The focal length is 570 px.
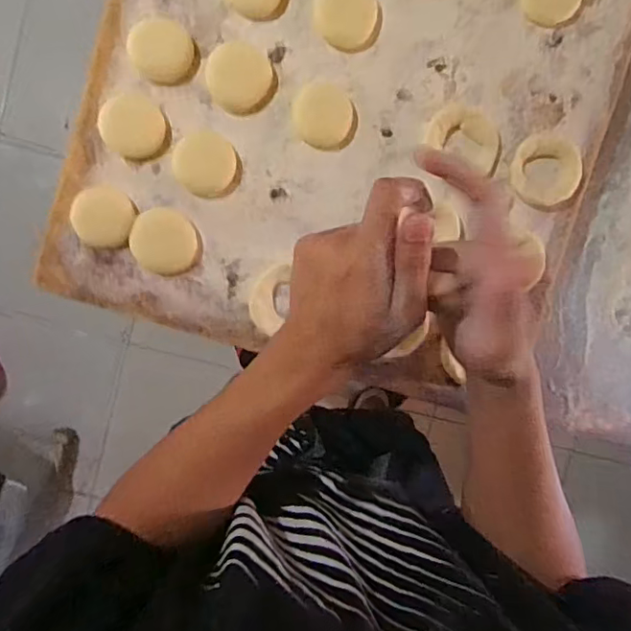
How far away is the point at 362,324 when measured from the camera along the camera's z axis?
34.3 centimetres

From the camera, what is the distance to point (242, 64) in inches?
18.14

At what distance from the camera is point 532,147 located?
485 millimetres

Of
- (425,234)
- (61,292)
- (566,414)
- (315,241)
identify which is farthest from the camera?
(566,414)

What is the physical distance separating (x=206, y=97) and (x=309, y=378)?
25.2 centimetres

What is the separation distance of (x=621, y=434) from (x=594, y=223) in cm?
21.1

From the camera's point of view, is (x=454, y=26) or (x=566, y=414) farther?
(x=566, y=414)

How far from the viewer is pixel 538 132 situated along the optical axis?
0.49m

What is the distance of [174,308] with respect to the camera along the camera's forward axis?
47.7 centimetres

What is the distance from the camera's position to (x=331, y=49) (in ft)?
1.52

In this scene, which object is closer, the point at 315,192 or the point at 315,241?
the point at 315,241

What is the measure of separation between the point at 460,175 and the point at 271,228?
7.63 inches

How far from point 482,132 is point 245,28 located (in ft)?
0.70

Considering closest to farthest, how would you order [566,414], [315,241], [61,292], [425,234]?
[425,234] → [315,241] → [61,292] → [566,414]

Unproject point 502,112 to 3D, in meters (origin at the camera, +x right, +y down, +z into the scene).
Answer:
(0.160, -0.174, 0.484)

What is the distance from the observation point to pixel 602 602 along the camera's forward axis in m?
0.42

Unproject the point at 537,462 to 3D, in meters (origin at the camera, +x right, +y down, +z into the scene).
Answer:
(0.154, 0.102, 0.393)

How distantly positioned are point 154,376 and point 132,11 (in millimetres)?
822

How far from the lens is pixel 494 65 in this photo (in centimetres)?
47.8

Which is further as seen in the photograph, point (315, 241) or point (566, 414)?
point (566, 414)

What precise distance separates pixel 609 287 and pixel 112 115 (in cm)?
47.9

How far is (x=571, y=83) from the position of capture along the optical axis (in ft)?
1.60

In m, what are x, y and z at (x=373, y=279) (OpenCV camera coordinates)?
(0.034, -0.021, 0.327)
